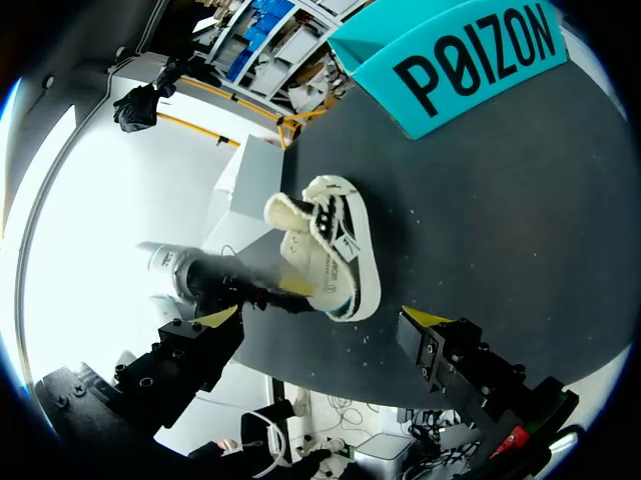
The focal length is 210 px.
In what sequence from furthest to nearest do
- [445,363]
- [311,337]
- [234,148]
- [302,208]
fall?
1. [234,148]
2. [311,337]
3. [302,208]
4. [445,363]

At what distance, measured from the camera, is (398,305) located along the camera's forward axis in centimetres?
25.5

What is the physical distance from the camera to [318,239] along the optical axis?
0.854 feet

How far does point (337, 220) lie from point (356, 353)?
202 mm

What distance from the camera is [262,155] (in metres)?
0.603

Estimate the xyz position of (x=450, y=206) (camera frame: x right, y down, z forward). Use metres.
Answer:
(0.161, -0.039, 0.229)

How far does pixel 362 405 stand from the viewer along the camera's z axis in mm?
949

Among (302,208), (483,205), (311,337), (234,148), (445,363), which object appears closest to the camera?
(445,363)

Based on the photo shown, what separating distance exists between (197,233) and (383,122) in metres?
1.566

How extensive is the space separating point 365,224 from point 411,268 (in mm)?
102

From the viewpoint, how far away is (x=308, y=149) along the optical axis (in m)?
0.547

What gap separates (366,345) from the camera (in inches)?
10.75

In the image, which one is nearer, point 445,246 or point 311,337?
point 445,246

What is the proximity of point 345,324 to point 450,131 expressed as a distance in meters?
0.338

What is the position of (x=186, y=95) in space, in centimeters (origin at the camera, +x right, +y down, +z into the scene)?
(-136.4, -144.0, 144.8)

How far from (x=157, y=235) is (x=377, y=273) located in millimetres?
1606

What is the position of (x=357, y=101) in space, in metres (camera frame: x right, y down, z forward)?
(0.085, -0.330, 0.432)

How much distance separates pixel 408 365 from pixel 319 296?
149 mm

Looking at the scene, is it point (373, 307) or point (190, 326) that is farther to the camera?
point (373, 307)

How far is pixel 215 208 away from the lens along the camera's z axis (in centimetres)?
79.9

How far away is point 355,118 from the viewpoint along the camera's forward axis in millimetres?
423

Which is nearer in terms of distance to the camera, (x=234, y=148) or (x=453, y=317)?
(x=453, y=317)

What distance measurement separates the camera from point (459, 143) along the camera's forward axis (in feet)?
0.748
